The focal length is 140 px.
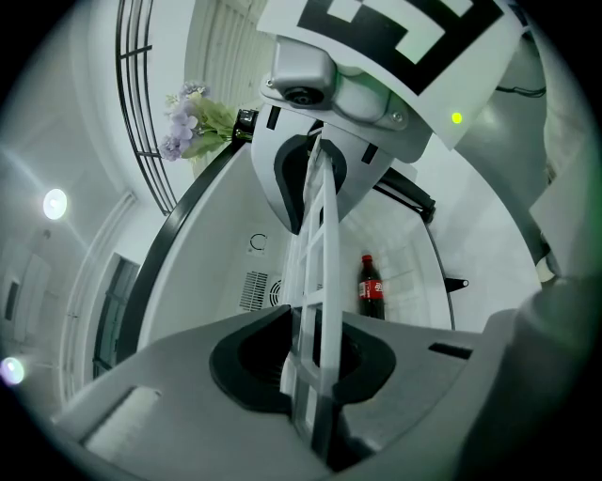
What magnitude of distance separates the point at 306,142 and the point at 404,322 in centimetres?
37.8

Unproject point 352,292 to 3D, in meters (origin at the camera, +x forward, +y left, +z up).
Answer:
(0.367, -0.141, -0.151)

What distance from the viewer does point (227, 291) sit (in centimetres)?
27.4

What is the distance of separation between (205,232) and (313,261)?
0.417 ft

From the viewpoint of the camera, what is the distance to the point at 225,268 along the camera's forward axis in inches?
10.22

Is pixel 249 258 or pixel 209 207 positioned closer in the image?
pixel 209 207

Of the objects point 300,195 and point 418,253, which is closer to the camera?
point 300,195

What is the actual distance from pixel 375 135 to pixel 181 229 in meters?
0.168

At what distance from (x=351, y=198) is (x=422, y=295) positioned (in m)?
0.296

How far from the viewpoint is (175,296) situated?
0.099 meters

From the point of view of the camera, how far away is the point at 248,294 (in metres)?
0.288

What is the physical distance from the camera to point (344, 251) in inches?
16.31

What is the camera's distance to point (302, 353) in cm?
7.1

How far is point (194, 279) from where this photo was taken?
0.134m

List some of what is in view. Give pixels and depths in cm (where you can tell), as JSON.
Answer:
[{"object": "shelf", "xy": [320, 272]}, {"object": "cola bottle", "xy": [372, 287], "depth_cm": 32.8}]

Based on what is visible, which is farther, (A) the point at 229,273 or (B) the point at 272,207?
(A) the point at 229,273

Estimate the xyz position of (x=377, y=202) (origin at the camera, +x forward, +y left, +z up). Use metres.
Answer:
(0.278, -0.164, 0.078)

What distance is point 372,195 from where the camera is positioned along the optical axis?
26.7 centimetres
